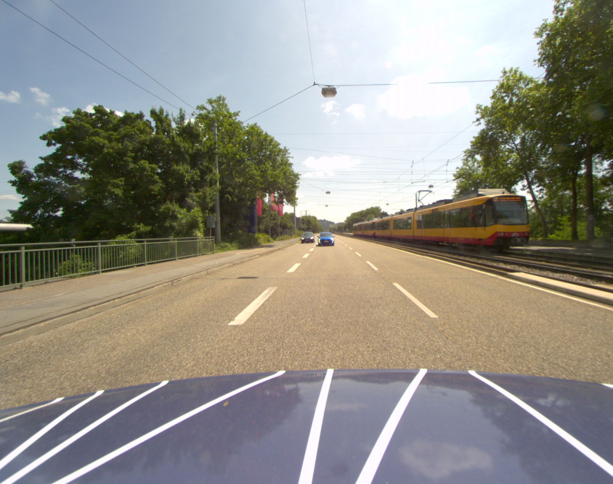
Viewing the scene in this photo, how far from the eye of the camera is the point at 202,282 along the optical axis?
9983 mm

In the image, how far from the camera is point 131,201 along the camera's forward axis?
18790 millimetres

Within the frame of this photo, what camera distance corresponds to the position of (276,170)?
101ft

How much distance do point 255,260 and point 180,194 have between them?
38.7 ft

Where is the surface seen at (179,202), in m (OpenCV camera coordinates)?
(-9.54, -3.00, 21.91)

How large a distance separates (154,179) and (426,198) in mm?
24022

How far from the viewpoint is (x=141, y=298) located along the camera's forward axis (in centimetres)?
745

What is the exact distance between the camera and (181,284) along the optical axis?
9201 mm

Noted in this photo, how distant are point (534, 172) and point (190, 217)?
30313 millimetres

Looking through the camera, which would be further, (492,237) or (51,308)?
(492,237)

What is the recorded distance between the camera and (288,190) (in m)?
29.8

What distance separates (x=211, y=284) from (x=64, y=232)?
16.7 m

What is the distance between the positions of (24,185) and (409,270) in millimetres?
23668

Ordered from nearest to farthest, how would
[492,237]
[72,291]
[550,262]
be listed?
[72,291], [550,262], [492,237]

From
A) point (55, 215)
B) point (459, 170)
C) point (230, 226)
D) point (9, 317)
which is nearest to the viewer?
point (9, 317)

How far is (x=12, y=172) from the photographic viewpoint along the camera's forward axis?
62.2 feet

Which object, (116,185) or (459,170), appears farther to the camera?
(459,170)

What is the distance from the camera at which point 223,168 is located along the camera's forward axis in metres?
25.7

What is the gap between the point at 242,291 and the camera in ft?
26.6

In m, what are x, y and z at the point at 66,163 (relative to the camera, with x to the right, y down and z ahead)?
(-17.60, -5.86, 21.99)

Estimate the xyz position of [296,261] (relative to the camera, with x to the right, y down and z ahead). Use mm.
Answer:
(-451, 1088, 15758)

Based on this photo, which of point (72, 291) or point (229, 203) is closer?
point (72, 291)

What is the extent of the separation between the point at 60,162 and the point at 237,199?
484 inches
